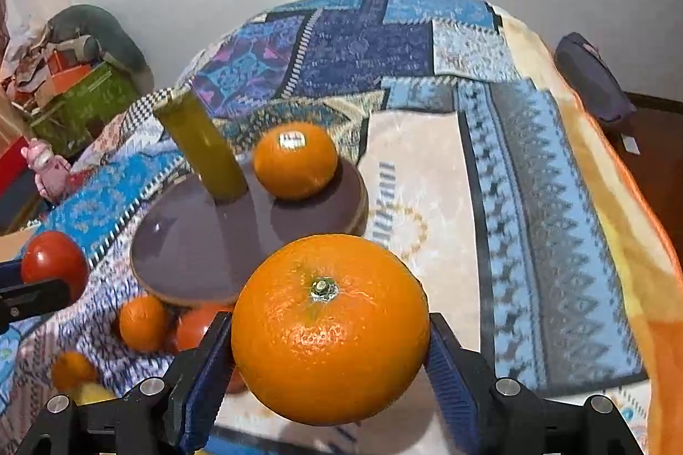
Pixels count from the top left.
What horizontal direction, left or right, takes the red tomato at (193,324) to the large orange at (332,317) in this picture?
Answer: Right
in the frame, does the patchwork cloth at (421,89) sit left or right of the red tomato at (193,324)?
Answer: Right
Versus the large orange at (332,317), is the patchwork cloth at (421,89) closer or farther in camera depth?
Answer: Farther
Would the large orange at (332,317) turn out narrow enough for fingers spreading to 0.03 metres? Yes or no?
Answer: No
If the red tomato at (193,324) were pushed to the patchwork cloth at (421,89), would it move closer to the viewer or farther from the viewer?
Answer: Farther
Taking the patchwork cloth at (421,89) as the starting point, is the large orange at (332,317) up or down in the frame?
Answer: Down
